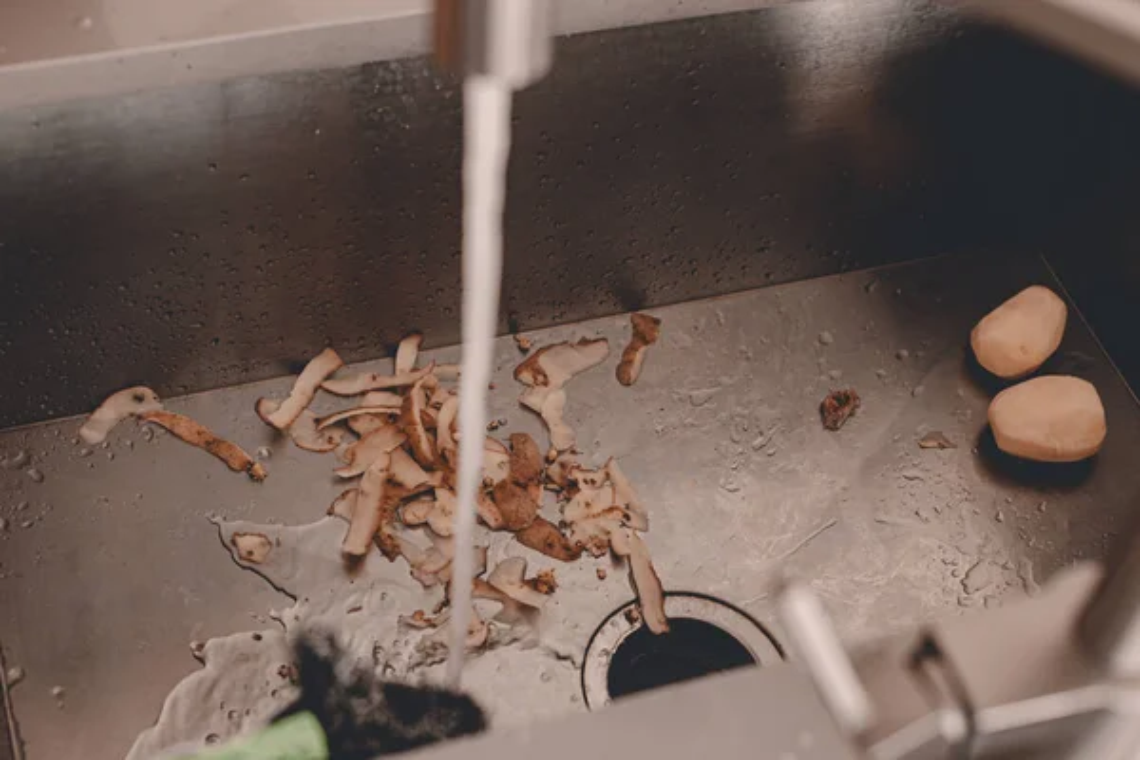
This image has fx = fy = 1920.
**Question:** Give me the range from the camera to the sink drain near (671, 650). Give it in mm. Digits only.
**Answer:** 1132

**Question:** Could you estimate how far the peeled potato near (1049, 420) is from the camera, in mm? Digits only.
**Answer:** 1198

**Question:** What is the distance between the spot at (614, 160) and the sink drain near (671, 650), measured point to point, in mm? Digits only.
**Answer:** 296

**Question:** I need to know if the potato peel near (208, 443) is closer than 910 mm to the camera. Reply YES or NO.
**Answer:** NO.

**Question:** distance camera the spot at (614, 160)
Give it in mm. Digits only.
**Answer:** 1162

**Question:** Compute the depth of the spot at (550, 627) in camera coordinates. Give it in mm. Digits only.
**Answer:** 1135

